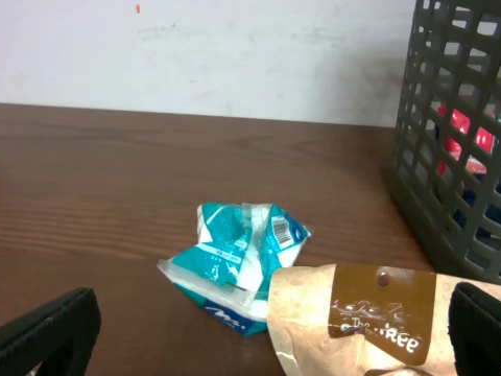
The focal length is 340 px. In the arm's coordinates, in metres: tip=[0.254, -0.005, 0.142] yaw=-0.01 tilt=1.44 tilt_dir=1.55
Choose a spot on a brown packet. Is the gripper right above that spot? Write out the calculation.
Brown packet: at (357, 316)
Going straight down, the gripper lands: below the image
Offset right in the image ≈ 0.073 m
Offset up in the image ≈ 0.081 m
Image right, in the arm's axes = (cos(yaw), sin(yaw)) = (cos(-0.01), sin(-0.01)) = (1.000, -0.010)
Image up, in the arm's axes = (-sin(yaw), cos(yaw)) = (0.010, 1.000)
Move = offset right × image right + offset up × image up = 0.073 × (1.000, -0.010) + 0.081 × (0.010, 1.000) = (0.074, 0.080) m
New position = tip + move = (0.254, -0.005) + (0.074, 0.080) = (0.328, 0.075) m
Length of the move = √(0.074² + 0.080²) = 0.109 m
Lined up (within 0.02 m)? 0.109 ≥ 0.02, so no
